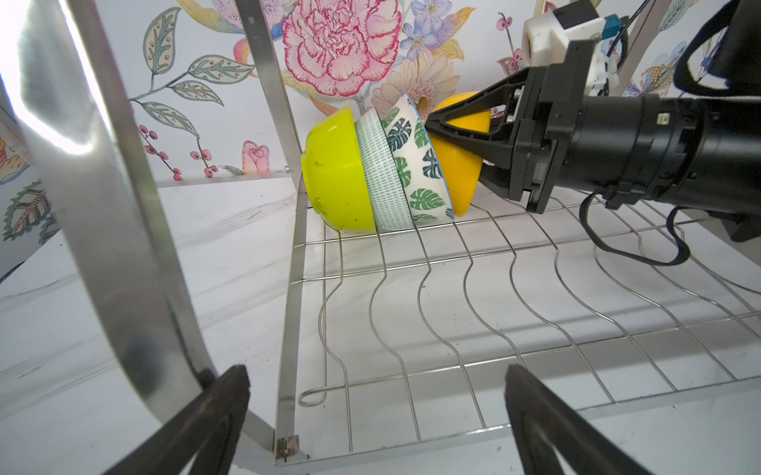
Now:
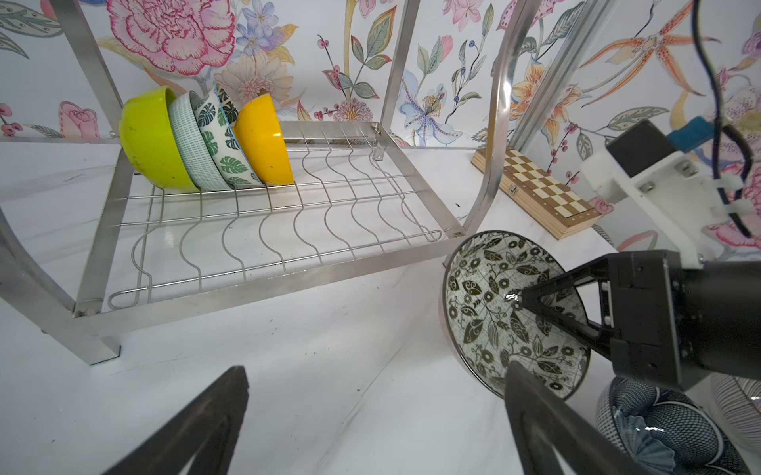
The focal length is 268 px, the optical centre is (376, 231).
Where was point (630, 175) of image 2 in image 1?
moved
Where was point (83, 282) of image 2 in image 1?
[281, 385]
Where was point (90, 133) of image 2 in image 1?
[263, 168]
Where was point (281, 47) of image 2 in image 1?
[450, 41]
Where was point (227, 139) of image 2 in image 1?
[426, 165]
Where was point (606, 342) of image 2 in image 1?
moved
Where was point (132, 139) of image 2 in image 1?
[316, 176]
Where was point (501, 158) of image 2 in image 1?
out of view
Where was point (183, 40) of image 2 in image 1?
[347, 57]
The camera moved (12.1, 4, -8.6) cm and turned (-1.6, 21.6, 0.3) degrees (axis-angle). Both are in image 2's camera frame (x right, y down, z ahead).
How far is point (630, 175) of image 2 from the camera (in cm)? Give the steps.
Same point in image 1: it moved, so can't triangulate
Depth by eye ≈ 17.7 cm
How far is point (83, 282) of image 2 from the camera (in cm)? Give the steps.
Same point in image 1: (281, 385)
Lens distortion: small, but non-square pixels can throw off triangulation
Depth by eye ≈ 20.3 cm
